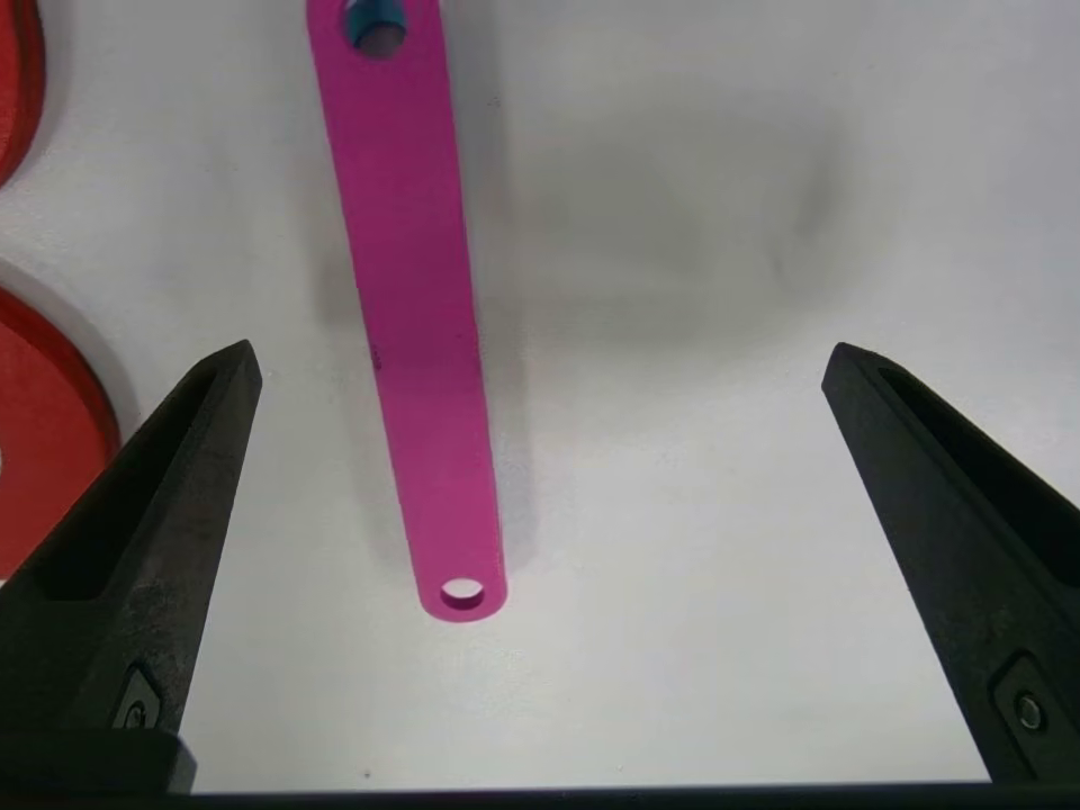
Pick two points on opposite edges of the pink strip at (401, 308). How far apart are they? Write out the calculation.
Physical size ≈ 2.0 cm
Edges: (362, 315), (473, 296)
Size in pixels = √((473 − 362)² + (315 − 296)²) = 113 px
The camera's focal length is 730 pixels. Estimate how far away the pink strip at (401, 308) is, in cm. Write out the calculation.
Distance from the camera = focal length × physical size ÷ size in pixels = 730 × 2.0 ÷ 113 = 12.9 cm
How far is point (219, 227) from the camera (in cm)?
12.9
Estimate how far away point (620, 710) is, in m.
0.198
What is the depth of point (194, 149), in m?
0.123
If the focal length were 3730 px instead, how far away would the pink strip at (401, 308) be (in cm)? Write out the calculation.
Distance from the camera = focal length × physical size ÷ size in pixels = 3730 × 2.0 ÷ 113 = 66.0 cm
